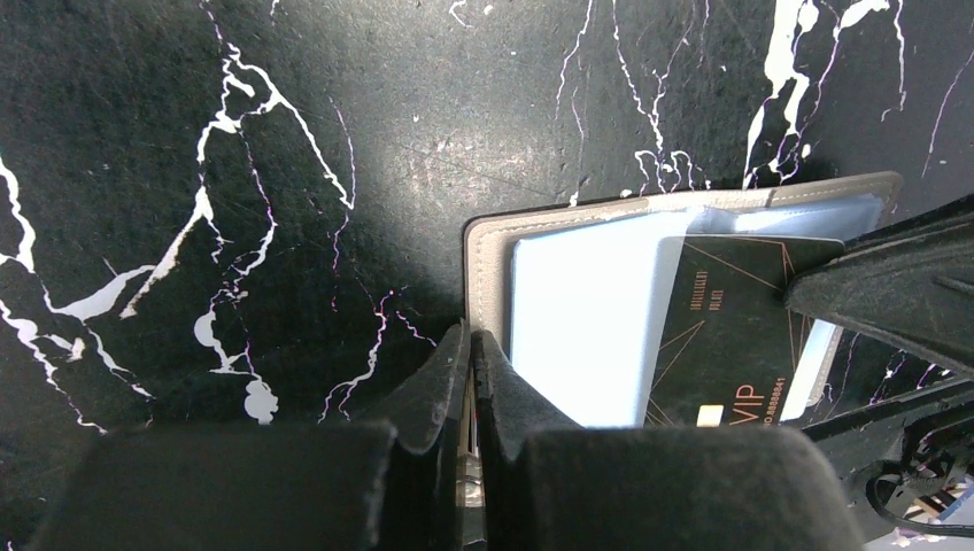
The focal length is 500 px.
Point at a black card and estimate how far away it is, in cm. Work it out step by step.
Pixel: (732, 343)
Opposite edges: (665, 321), (804, 341)
Apparent size = √((804 − 665)² + (341 − 321)²) = 140 px
Physical size ≈ 4.8 cm
Depth = focal length × physical size ÷ apparent size = 500 × 4.8 ÷ 140 = 17.1 cm
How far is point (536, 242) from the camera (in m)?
0.14
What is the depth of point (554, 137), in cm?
13.3
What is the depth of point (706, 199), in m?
0.16
